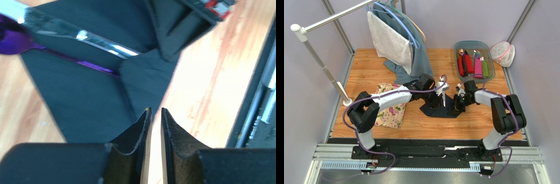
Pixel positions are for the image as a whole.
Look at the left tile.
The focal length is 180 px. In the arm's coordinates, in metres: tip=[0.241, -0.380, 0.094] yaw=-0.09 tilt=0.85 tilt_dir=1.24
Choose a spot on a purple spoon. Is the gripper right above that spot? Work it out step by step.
Purple spoon: at (4, 37)
Spot straight below the gripper: (139, 101)
Error right in the image ~ -0.134 m
Error up in the image ~ 0.065 m
Image right, in the arm's axes = (cos(yaw), sin(yaw)) = (cos(-0.09), sin(-0.09)) = (0.996, -0.090)
Image up, in the arm's axes = (-sin(yaw), cos(yaw)) = (0.090, 0.996)
Move = error right * image right + error up * image up = -0.134 * (0.996, -0.090) + 0.065 * (0.090, 0.996) = (-0.128, 0.077) m
New position = tip + move = (0.241, -0.380) + (-0.128, 0.077) = (0.113, -0.303) m
Distance to move = sqrt((-0.128)**2 + 0.077**2) = 0.149 m
Lined up (within 0.02 m)? 0.149 >= 0.02, so no
